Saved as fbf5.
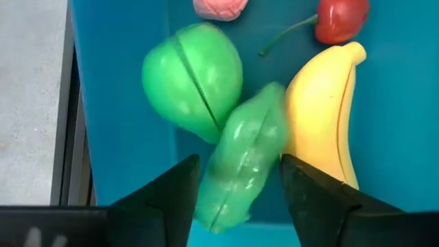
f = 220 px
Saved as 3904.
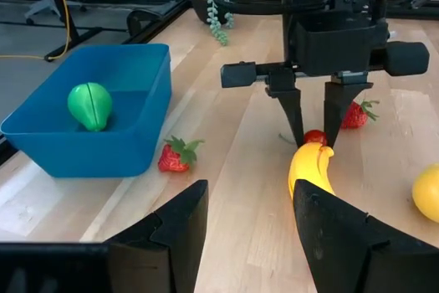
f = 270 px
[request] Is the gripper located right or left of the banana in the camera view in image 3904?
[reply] left
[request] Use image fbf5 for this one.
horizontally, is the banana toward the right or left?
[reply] right
